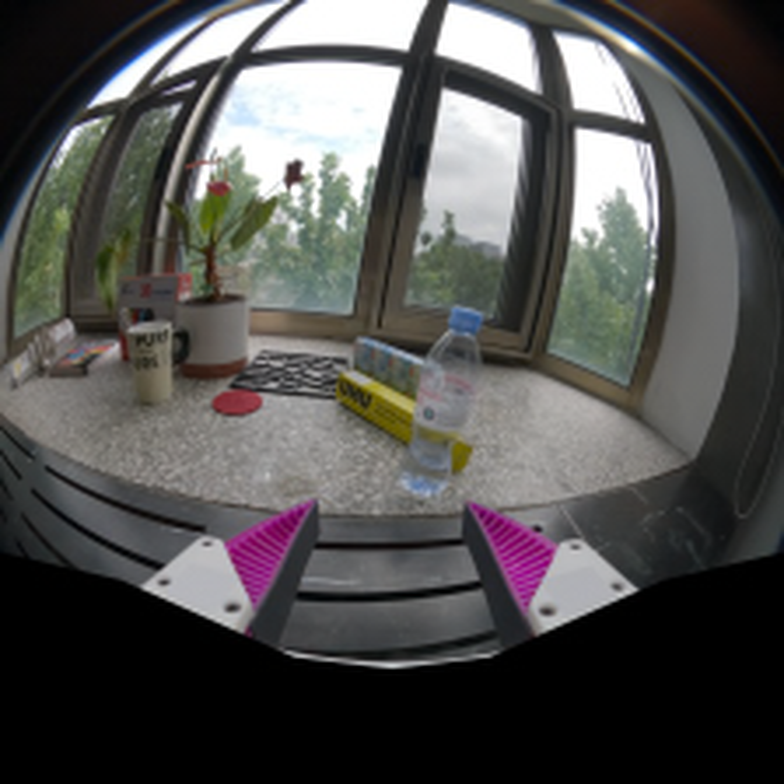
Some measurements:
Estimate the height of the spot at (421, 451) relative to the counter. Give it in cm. Its height is 6.1 cm.
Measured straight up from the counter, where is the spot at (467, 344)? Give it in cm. Its height is 18.4 cm.
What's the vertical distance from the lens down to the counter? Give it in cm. The camera is at 24.0 cm.
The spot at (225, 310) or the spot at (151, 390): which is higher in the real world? The spot at (225, 310) is higher.
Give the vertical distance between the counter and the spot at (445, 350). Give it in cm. Its height is 17.4 cm.
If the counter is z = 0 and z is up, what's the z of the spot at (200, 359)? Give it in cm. Its height is 4.1 cm.
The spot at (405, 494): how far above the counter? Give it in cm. Its height is 0.0 cm.
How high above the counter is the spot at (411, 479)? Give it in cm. It's 2.2 cm up.
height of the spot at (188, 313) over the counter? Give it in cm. It's 13.2 cm up.
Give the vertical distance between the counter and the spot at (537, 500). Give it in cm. Its height is 0.0 cm.
